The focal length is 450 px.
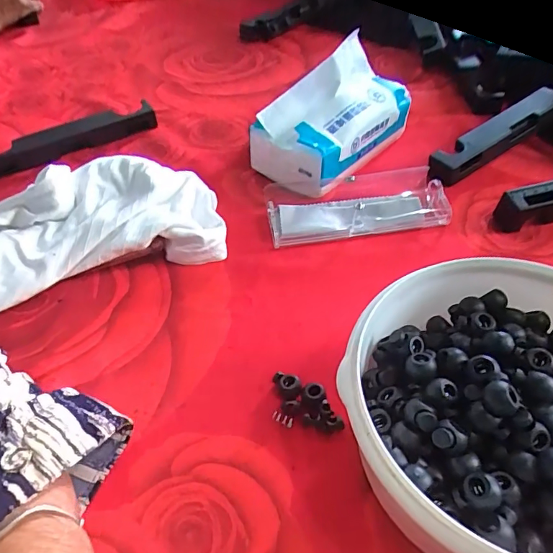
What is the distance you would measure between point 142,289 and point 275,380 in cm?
14.5

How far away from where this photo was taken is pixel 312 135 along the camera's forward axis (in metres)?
0.396

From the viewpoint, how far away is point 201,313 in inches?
13.44

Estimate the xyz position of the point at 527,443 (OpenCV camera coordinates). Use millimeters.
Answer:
(114, 76, 205)

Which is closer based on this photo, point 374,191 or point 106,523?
point 106,523

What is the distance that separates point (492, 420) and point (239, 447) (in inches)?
5.59

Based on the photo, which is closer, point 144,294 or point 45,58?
point 144,294

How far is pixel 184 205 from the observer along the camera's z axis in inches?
14.73

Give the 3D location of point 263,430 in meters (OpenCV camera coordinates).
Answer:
(-0.008, 0.095, 0.279)

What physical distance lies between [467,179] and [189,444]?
34.0 cm

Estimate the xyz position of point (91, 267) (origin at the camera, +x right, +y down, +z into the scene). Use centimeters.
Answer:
(-14.5, -0.7, 35.4)

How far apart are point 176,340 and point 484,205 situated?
28.9 centimetres

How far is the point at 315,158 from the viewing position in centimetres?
39.6

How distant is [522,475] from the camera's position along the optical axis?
0.201 m

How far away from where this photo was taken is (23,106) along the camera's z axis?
575 mm

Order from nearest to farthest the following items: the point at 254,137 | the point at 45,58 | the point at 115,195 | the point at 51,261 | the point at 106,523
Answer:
the point at 106,523
the point at 51,261
the point at 115,195
the point at 254,137
the point at 45,58

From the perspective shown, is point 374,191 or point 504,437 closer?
point 504,437

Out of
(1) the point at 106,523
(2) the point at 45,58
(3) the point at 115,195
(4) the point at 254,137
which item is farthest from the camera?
(2) the point at 45,58

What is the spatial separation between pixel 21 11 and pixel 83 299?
69.5 cm

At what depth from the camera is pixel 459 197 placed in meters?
0.406

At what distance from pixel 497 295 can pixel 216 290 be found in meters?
0.198

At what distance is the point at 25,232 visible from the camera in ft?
1.179

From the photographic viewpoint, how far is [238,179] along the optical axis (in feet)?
1.500
